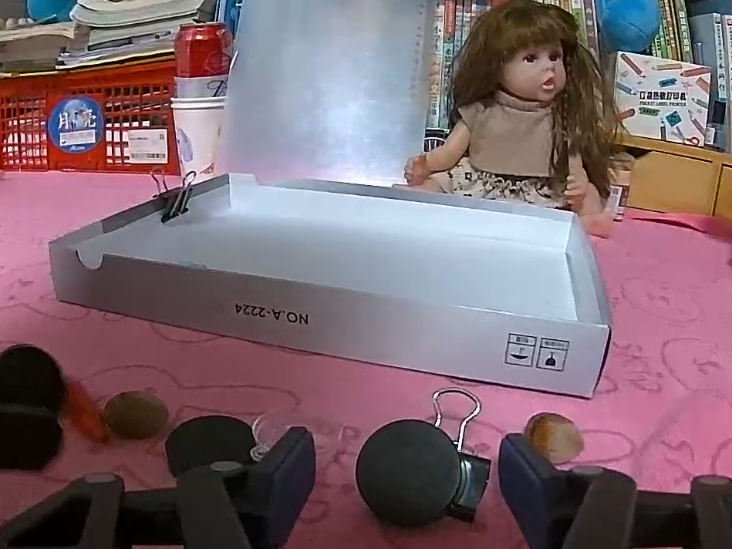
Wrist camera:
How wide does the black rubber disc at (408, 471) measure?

3.2cm

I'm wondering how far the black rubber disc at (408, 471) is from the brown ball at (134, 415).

10.6cm

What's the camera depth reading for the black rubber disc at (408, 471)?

17.0cm

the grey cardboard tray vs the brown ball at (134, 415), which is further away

The grey cardboard tray

